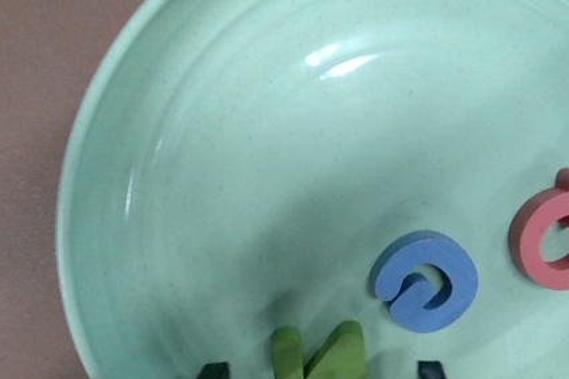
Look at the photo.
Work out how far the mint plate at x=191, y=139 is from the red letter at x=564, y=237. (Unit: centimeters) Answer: Around 12.0 cm
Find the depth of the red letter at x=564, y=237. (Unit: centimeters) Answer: Around 16.8 cm
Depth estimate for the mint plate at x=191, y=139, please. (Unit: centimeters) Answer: Around 14.9 cm
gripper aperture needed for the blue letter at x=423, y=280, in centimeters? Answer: Around 3.0 cm
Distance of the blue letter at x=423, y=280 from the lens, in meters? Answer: Around 0.161 m
